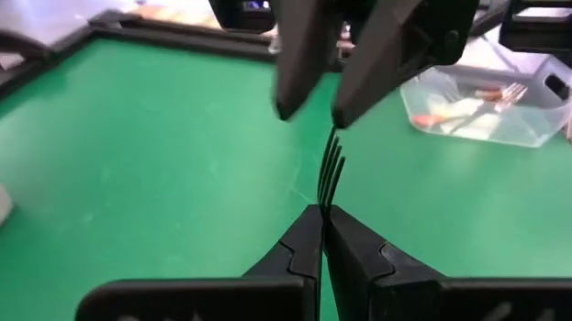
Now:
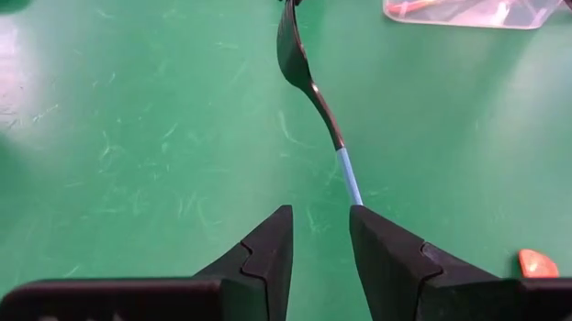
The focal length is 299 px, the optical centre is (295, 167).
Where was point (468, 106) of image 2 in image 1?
[503, 222]
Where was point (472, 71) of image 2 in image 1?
[497, 186]
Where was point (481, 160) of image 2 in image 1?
hidden
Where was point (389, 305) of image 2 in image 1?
on the gripper
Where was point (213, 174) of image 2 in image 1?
hidden
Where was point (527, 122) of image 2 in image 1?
[557, 241]
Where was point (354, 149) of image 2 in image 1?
hidden
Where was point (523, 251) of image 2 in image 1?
out of view
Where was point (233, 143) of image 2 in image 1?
hidden
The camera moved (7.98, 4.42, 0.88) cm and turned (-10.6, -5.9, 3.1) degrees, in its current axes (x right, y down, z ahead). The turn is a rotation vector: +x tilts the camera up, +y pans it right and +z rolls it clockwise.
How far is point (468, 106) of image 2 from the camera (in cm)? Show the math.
In image 1: (503, 222)
Lens distortion: small
Corrected for the turn = (503, 222) rotated by (10.6, 5.9, -3.1) degrees = (550, 155)
Shift in x = 550 - 468 = 82 px
Pixels from centre = 550 - 295 = 255 px
Depth = (focal length × move right - pixels from centre × move ahead) / shift = (299 × 7.98 - 255 × 0.88) / 82 = (2386.02 - 224.4) / 82 = 2161.62 / 82 = 26.4 cm
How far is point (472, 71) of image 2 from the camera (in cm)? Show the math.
In image 1: (497, 186)
Lens distortion: small
Corrected for the turn = (497, 186) rotated by (10.6, 5.9, -3.1) degrees = (547, 117)
Shift in x = 547 - 472 = 75 px
Pixels from centre = 547 - 295 = 252 px
Depth = (focal length × move right - pixels from centre × move ahead) / shift = (299 × 7.98 - 252 × 0.88) / 75 = (2386.02 - 221.76) / 75 = 2164.26 / 75 = 28.9 cm
